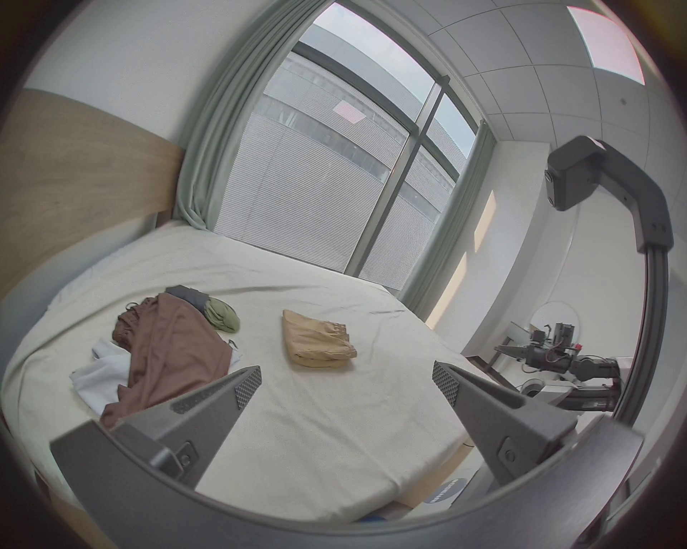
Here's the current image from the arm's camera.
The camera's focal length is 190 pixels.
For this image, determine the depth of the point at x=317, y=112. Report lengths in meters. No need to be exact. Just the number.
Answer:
1.19
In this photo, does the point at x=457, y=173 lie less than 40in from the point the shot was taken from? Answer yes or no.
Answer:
no
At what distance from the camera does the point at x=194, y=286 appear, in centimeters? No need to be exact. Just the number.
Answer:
55
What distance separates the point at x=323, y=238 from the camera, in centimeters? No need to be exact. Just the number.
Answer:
167
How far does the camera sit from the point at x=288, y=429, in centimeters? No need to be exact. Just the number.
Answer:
31
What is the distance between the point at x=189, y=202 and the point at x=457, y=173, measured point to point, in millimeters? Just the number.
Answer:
2826
